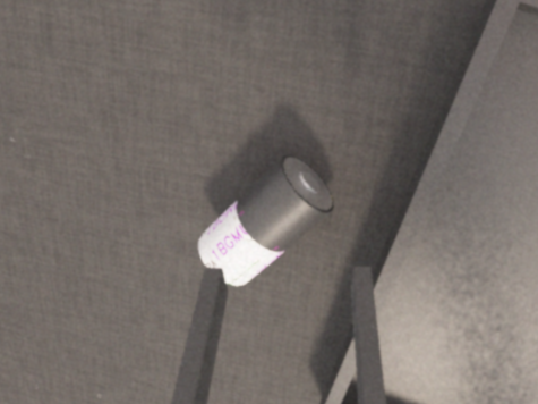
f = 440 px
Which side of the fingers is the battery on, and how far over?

left by 1.3 cm

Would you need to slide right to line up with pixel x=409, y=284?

yes

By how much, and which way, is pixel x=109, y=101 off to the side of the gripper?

left by 9.6 cm

